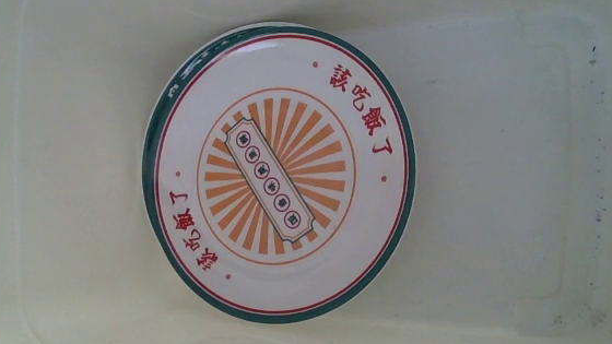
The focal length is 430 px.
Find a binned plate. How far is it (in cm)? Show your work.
Location: (281, 169)
Endpoints: (279, 24), (279, 322)
Size in the image = 322 - 24 = 298 px
Physical size ≈ 17.9 cm
Depth = focal length * physical size / size in the image = 430 * 17.9 / 298 = 25.8 cm
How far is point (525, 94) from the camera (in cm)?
24.2
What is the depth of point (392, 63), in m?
0.268
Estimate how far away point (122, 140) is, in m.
0.292
